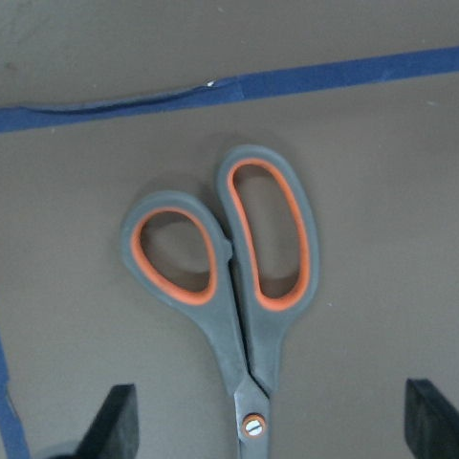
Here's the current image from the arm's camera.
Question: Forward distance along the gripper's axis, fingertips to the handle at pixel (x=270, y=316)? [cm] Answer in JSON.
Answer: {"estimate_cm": 3.0}

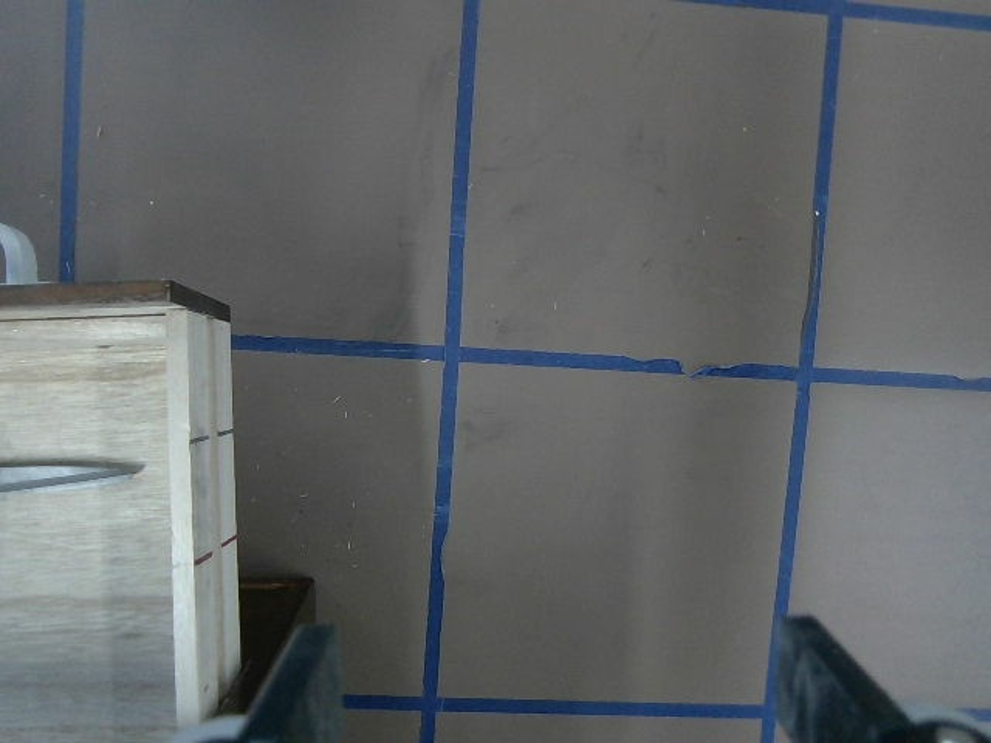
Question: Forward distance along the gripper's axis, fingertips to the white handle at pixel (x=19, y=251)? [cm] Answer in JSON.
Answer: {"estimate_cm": 16.4}

